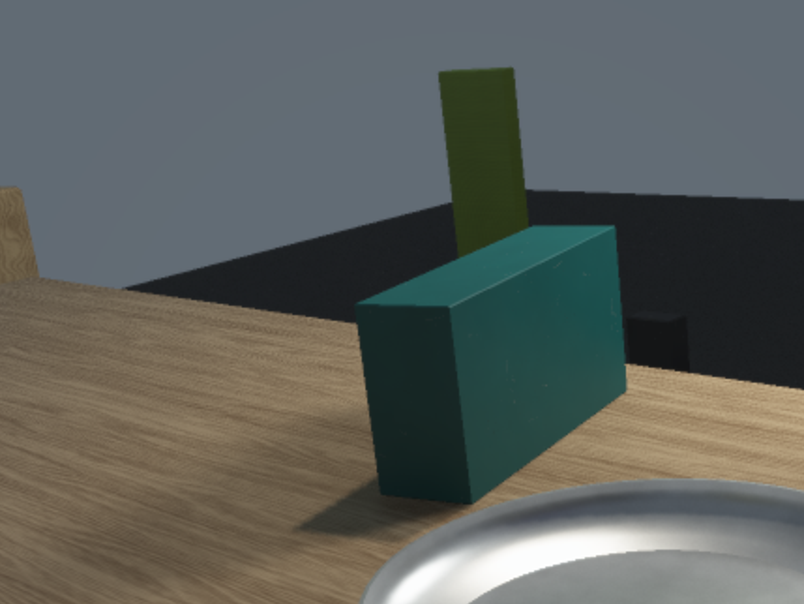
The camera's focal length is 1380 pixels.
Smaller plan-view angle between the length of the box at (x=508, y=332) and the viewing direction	34 degrees
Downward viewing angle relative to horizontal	12 degrees
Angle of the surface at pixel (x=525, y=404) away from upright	0 degrees
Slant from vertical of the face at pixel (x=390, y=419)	0 degrees
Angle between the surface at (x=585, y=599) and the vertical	90 degrees
